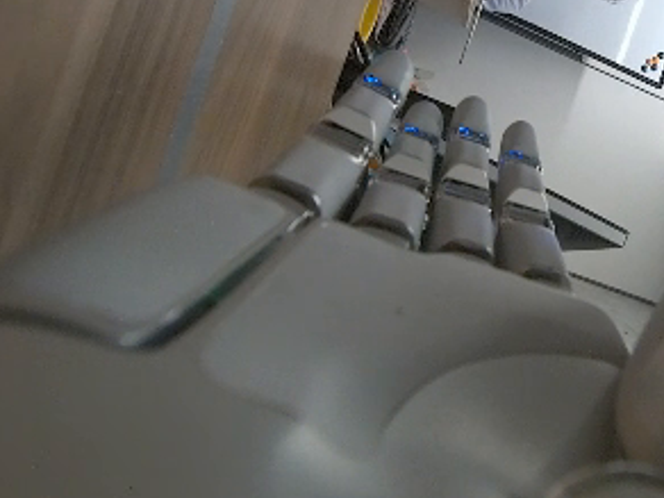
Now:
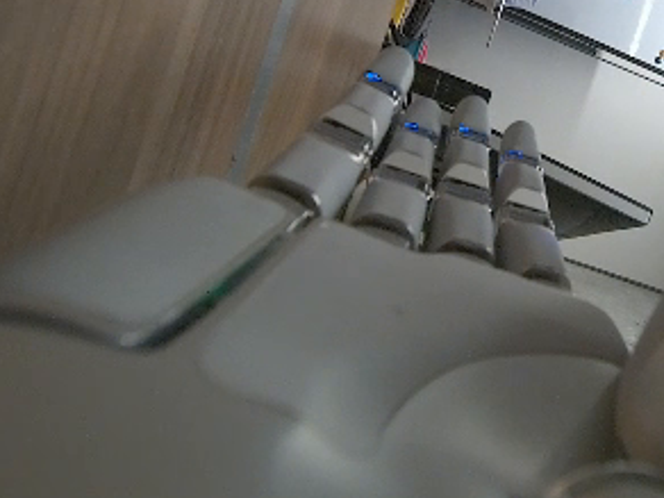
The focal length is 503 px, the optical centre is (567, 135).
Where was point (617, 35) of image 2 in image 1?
[604, 42]
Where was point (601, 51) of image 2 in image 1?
[588, 57]
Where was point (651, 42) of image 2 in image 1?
[638, 49]
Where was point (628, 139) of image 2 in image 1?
[613, 146]
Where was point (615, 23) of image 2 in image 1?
[602, 30]
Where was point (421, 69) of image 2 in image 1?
hidden
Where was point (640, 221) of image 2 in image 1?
[615, 243]
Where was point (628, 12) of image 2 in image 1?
[616, 19]
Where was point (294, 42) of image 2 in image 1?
[225, 78]
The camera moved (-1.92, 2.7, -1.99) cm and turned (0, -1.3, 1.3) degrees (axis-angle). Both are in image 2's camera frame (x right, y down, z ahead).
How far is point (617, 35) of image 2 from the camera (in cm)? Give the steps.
Match in image 1: (604, 42)
Lens distortion: small, but non-square pixels can throw off triangulation
Estimated depth ~ 211.5 cm
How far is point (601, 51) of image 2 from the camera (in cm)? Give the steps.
Match in image 1: (588, 57)
Lens distortion: small
Corrected for the turn = (588, 57) rotated by (0, 1.3, -1.3) degrees = (598, 56)
Parallax in y = 56 - 51 = 5 px, too small to triangulate
Estimated depth ~ 222.6 cm
